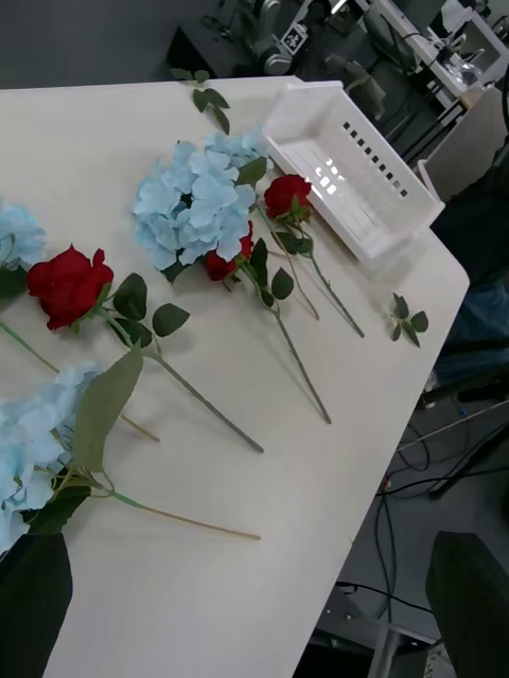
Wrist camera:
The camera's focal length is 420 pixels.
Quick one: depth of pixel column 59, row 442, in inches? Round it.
13 inches

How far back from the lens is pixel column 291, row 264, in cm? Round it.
69 centimetres

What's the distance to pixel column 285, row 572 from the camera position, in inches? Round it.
17 inches

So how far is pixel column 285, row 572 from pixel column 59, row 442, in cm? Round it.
28 centimetres

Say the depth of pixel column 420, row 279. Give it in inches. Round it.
37 inches

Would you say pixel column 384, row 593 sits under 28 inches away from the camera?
Nope

